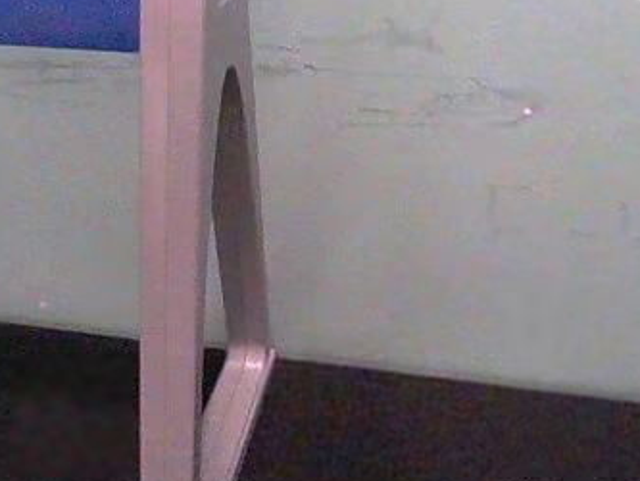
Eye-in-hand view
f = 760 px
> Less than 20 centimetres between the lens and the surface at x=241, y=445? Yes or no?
No.
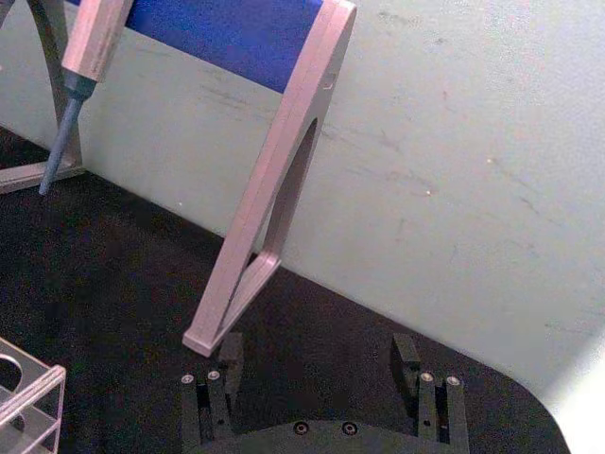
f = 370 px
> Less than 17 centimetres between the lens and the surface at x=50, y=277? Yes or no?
No.
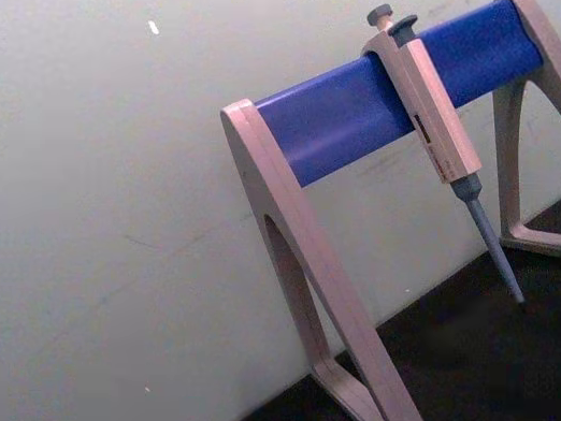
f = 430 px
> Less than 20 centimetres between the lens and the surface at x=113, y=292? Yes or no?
No.
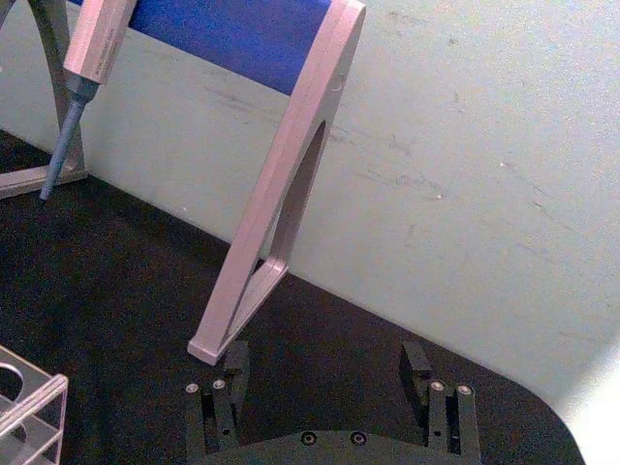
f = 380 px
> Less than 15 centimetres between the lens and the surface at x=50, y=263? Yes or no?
No.
